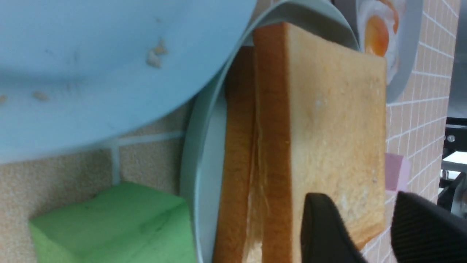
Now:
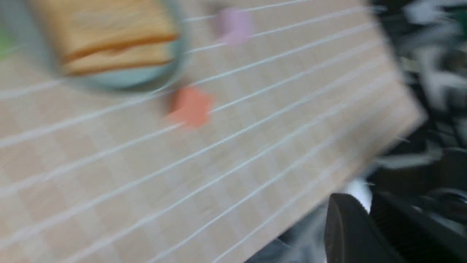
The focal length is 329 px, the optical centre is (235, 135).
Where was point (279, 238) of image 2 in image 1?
out of view
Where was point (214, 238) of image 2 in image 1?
out of view
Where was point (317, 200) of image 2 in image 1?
out of view
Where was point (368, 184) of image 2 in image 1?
out of view
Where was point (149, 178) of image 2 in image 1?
out of view
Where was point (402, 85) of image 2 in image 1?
hidden
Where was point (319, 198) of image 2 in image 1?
out of view
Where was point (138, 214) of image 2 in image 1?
out of view
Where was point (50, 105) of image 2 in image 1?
out of view
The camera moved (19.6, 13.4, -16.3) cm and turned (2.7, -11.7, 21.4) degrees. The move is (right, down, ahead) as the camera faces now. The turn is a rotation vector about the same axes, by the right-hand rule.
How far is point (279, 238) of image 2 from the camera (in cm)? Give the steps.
Same point in image 1: out of view, so can't triangulate
Depth by eye: about 42.9 cm
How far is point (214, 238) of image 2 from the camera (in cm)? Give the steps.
Same point in image 1: out of view, so can't triangulate
Depth by eye: about 37.1 cm
